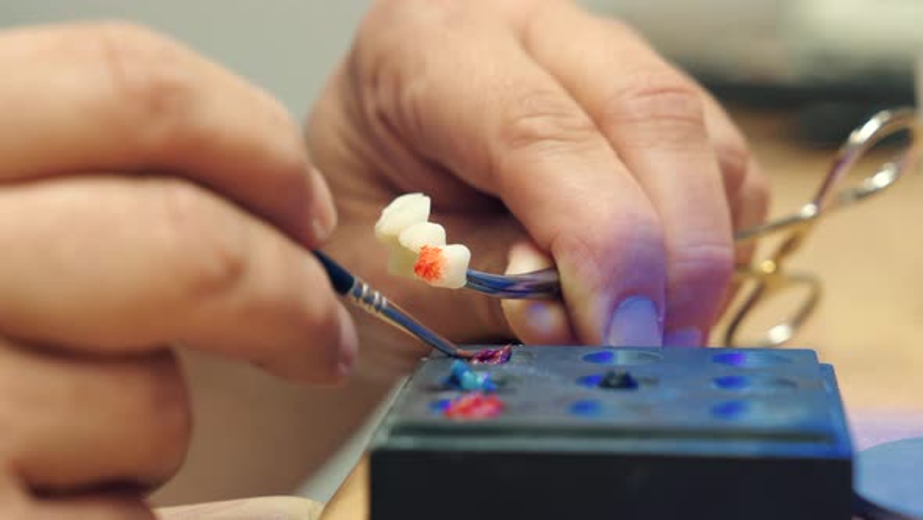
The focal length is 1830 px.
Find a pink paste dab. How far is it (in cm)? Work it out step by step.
Pixel: (474, 406)
Endpoints: (443, 412), (502, 404)
Size in pixels = √((502 − 443)² + (412 − 404)²) = 60 px
Physical size ≈ 1.1 cm
Depth = focal length × physical size ÷ size in pixels = 1830 × 1.1 ÷ 60 = 33.6 cm
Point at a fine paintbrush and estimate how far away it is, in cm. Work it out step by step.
Pixel: (384, 307)
Endpoints: (315, 256), (468, 357)
Size in pixels = √((468 − 315)² + (357 − 256)²) = 183 px
Physical size ≈ 3.6 cm
Depth = focal length × physical size ÷ size in pixels = 1830 × 3.6 ÷ 183 = 36.0 cm
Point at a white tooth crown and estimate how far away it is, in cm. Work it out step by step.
Pixel: (413, 241)
Endpoints: (387, 207), (459, 287)
Size in pixels = √((459 − 387)² + (287 − 207)²) = 108 px
Physical size ≈ 2.3 cm
Depth = focal length × physical size ÷ size in pixels = 1830 × 2.3 ÷ 108 = 39.0 cm
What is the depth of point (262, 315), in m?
0.335
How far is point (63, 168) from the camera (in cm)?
32.2
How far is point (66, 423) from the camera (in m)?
0.327
